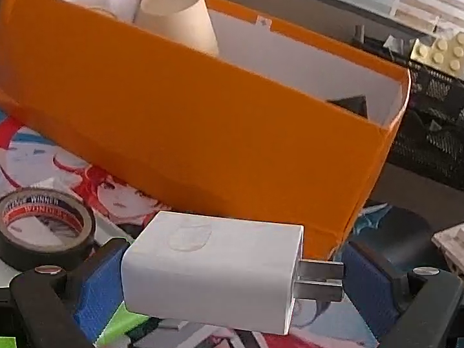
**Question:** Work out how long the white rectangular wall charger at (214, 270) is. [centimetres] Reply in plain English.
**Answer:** The real-world length of the white rectangular wall charger at (214, 270) comes to approximately 6.0cm.

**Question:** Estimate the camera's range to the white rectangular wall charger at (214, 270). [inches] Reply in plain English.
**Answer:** The estimated depth of the white rectangular wall charger at (214, 270) from the camera is 4.7in.

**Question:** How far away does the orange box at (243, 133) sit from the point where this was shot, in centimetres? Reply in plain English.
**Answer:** The orange box at (243, 133) lies at roughly 26.2cm from the camera.

